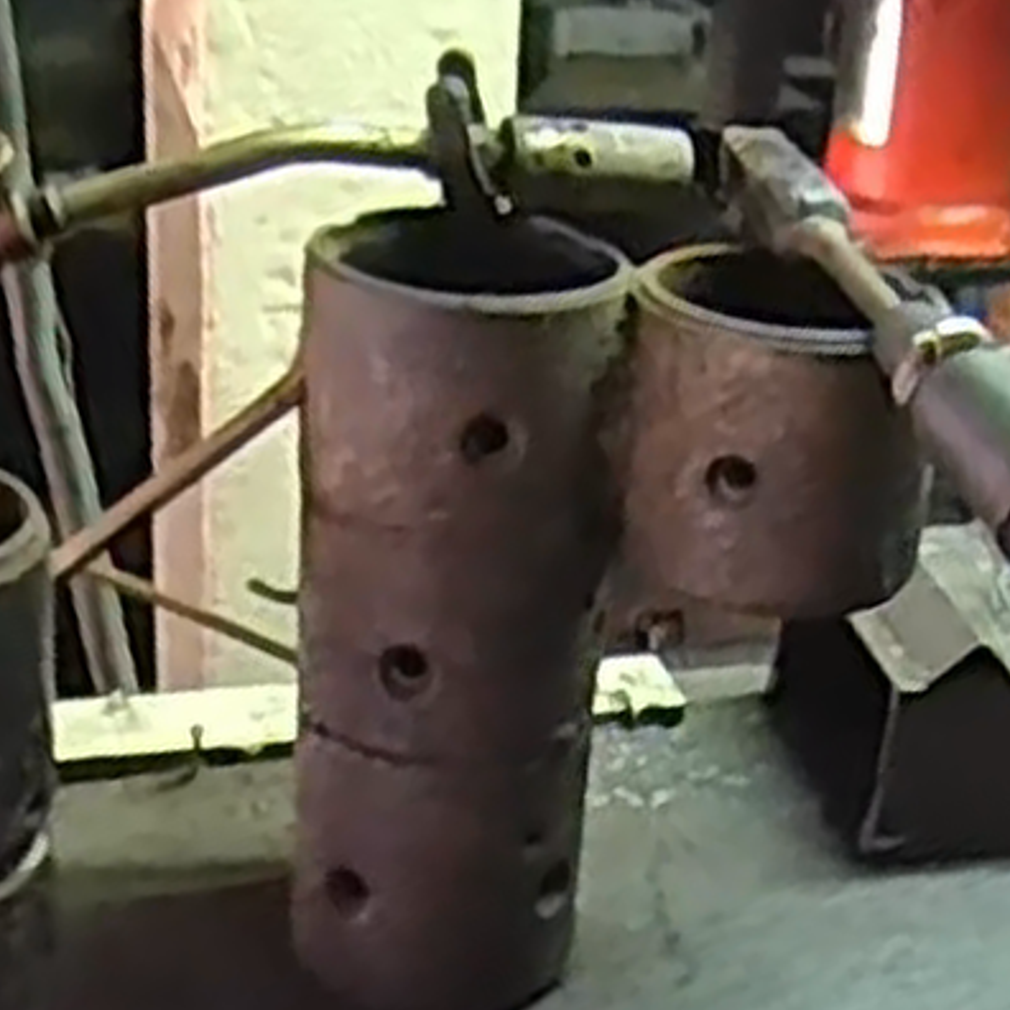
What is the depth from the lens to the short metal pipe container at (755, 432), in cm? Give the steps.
Opposite edges: (758, 247), (760, 618)
Physical size across the line of sight ≈ 10.4 cm
Size in pixels = √((760 - 758)² + (618 - 247)²) = 371 px
Focal length ≈ 2010 px
Distance = focal length × physical size / size in pixels = 2010 × 10.4 / 371 = 56.3 cm
